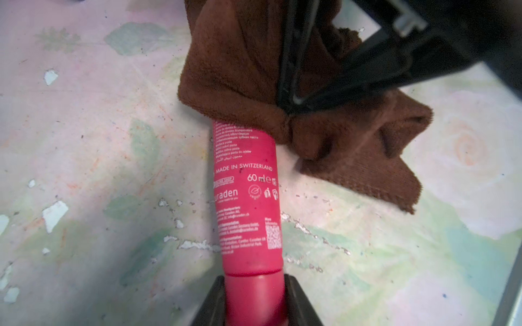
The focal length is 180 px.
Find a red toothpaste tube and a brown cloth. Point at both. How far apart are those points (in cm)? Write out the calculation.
Red toothpaste tube: pixel (245, 162), depth ~ 8.7 cm
Brown cloth: pixel (350, 140), depth ~ 9.0 cm
Offset in the image plane ~ 5.3 cm
Depth offset = 9.0 - 8.7 = 0.3 cm
Distance = sqrt(offset in the image plane**2 + depth offset**2) = sqrt(5.3**2 + 0.3**2) = 5.3 cm
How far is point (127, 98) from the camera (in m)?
0.123
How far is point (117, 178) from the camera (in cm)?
11.0
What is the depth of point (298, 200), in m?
0.108
